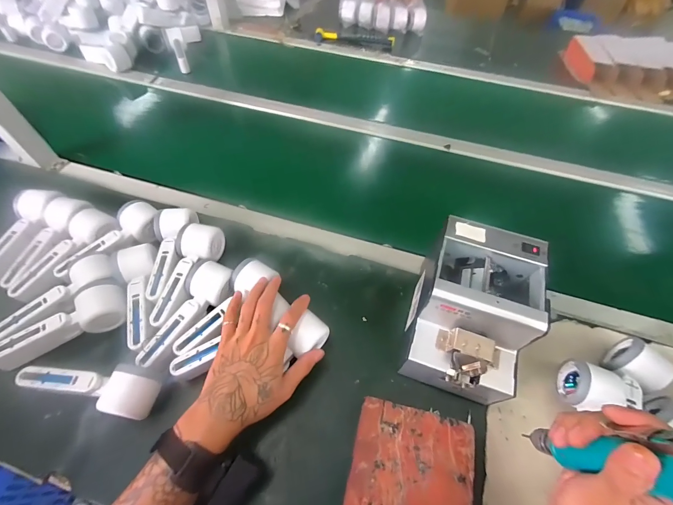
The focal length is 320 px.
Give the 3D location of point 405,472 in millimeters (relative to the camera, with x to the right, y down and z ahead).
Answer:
(75, 239, 348)

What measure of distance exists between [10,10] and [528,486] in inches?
62.36

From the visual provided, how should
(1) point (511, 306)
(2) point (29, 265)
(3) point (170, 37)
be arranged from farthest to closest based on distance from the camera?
(3) point (170, 37)
(2) point (29, 265)
(1) point (511, 306)

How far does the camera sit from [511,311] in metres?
0.343

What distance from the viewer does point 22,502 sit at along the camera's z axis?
69.6 cm

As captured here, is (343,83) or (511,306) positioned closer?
(511,306)

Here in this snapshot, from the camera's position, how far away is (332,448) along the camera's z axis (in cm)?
39.5

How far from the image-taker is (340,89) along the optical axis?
1227mm

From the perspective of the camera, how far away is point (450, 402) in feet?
1.383

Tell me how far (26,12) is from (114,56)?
0.373 metres

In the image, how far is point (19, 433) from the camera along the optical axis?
15.37 inches

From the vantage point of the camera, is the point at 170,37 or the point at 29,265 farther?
the point at 170,37

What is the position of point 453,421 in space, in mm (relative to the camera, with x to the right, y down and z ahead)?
(139, 200, 377)

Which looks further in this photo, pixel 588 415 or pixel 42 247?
pixel 42 247

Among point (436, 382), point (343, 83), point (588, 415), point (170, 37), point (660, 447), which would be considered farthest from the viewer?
point (343, 83)

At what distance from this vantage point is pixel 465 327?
0.390 m

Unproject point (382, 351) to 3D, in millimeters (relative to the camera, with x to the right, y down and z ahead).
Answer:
(66, 142, 460)

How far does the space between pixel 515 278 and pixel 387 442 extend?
0.253 m

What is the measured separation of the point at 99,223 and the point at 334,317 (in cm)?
40.5

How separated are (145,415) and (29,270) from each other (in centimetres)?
28.6

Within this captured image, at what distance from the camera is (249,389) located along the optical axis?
35.5cm

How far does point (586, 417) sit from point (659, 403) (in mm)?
235

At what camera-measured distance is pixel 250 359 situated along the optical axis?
0.369m
